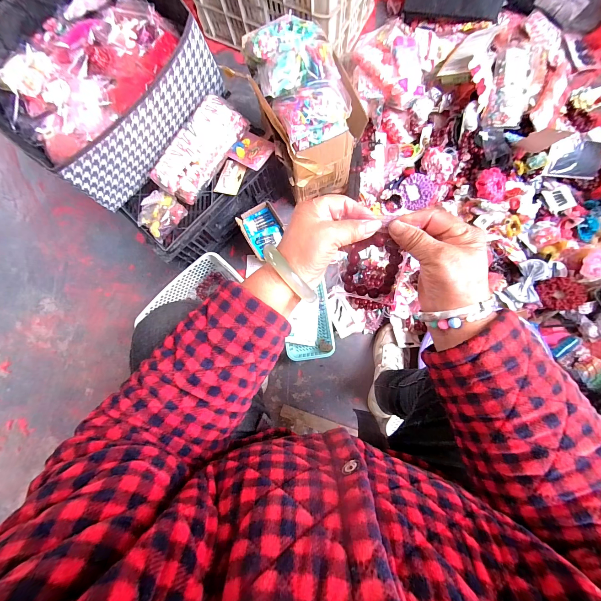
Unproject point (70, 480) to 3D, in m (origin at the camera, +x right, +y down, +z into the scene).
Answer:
(-0.155, 0.121, 0.180)

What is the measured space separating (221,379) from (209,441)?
62 millimetres

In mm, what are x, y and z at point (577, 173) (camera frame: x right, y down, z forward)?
(803, -368, 775)

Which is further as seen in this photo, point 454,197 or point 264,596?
point 454,197

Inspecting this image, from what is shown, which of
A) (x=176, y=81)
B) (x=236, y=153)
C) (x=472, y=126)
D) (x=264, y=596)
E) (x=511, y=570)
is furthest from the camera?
(x=472, y=126)

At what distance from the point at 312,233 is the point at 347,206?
0.06 meters

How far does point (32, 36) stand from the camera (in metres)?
0.55

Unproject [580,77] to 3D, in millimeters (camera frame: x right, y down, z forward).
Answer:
(873, -693, 833)

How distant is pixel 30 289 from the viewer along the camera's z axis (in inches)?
33.91

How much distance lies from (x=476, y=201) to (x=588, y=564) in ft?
2.52

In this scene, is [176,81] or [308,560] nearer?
[308,560]

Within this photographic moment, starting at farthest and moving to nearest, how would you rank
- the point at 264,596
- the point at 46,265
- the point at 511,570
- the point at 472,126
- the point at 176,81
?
1. the point at 46,265
2. the point at 472,126
3. the point at 176,81
4. the point at 511,570
5. the point at 264,596

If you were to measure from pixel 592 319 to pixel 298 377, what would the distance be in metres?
0.76

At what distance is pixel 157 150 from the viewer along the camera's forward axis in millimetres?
595

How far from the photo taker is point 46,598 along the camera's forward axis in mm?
122

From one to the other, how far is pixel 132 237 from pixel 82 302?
25.3cm

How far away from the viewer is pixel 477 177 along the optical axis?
2.422ft

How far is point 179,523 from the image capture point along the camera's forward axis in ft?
0.53

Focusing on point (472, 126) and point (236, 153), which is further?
point (472, 126)

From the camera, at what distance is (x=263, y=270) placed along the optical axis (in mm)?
262

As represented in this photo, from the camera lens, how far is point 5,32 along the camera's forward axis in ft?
1.78

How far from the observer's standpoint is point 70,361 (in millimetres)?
823

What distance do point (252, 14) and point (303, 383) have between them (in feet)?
3.52
